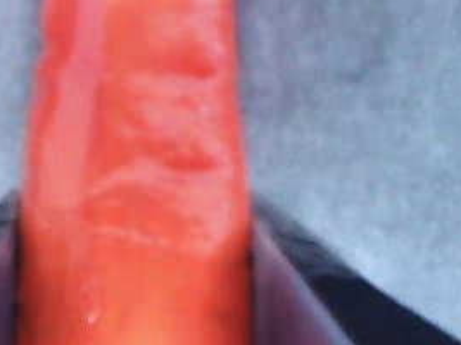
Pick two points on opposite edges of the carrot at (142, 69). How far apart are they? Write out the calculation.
True span ~ 2.9 cm
Endpoints: (37, 69), (235, 69)
Span in the image = 235 - 37 = 198 px
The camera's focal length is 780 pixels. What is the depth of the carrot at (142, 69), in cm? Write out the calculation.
Depth = focal length * true span / span in the image = 780 * 2.9 / 198 = 11.4 cm
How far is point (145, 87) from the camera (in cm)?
10.8
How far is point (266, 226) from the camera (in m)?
0.114
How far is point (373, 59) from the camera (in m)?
0.138
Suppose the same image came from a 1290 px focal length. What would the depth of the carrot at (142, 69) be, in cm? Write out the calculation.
Depth = focal length * true span / span in the image = 1290 * 2.9 / 198 = 18.9 cm
